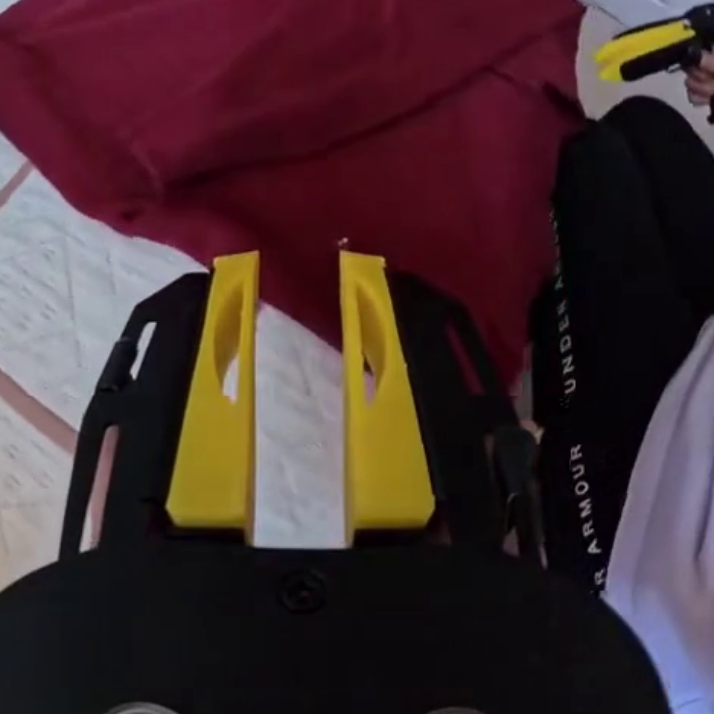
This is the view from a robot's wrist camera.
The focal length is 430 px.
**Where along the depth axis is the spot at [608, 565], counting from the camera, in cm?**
28.9

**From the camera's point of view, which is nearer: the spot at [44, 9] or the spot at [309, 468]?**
spot at [309, 468]

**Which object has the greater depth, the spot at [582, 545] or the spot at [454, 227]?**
spot at [582, 545]

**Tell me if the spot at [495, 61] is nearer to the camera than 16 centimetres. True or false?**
False

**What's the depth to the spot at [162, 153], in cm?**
20.3

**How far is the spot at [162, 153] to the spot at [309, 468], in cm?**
18.9

